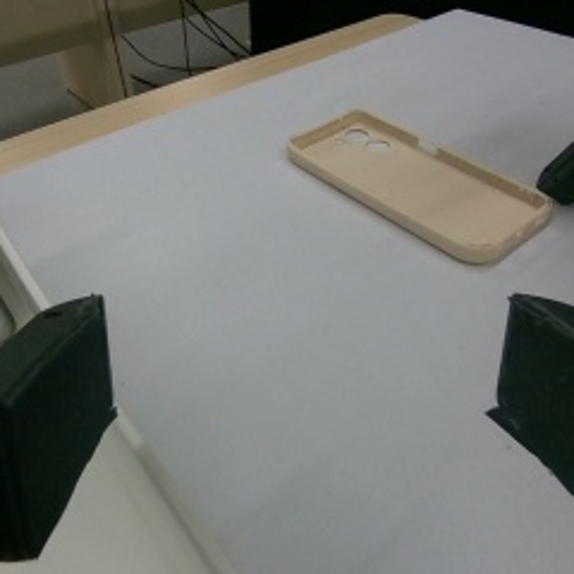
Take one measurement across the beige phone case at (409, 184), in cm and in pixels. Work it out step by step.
Physical size ~ 17.3 cm
Edge pixels: (300, 135), (526, 238)
Size in pixels = sqrt((526 - 300)**2 + (238 - 135)**2) = 248 px
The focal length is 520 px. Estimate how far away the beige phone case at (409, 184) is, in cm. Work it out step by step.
Depth = focal length * physical size / size in pixels = 520 * 17.3 / 248 = 36.3 cm
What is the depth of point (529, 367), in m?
0.092
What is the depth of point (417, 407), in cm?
22.6
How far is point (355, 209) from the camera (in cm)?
33.3
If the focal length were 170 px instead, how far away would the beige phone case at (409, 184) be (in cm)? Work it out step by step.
Depth = focal length * physical size / size in pixels = 170 * 17.3 / 248 = 11.9 cm
